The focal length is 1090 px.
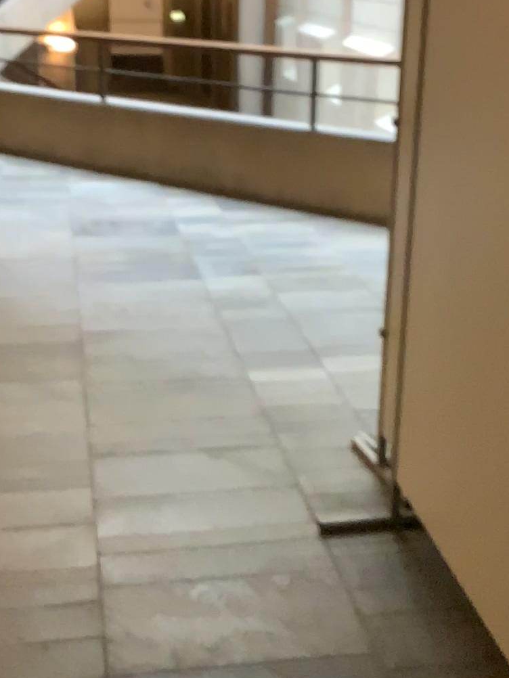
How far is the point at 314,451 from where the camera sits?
342cm

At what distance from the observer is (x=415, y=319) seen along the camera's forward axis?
2717 millimetres

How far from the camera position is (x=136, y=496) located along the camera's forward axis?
3112 mm

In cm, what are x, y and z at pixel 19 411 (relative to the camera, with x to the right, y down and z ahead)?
(-79, 24, 366)

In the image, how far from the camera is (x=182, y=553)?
112 inches

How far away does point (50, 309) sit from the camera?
15.3 ft

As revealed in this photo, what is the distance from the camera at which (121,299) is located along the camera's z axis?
4.83 metres

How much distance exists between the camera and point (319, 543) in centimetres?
289

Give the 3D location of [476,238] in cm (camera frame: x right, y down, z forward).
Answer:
(45, -21, 225)

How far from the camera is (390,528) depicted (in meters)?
2.96

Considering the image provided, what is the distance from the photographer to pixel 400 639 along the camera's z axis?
98.4 inches

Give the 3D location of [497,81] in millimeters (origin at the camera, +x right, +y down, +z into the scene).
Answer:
(465, -495, 2110)
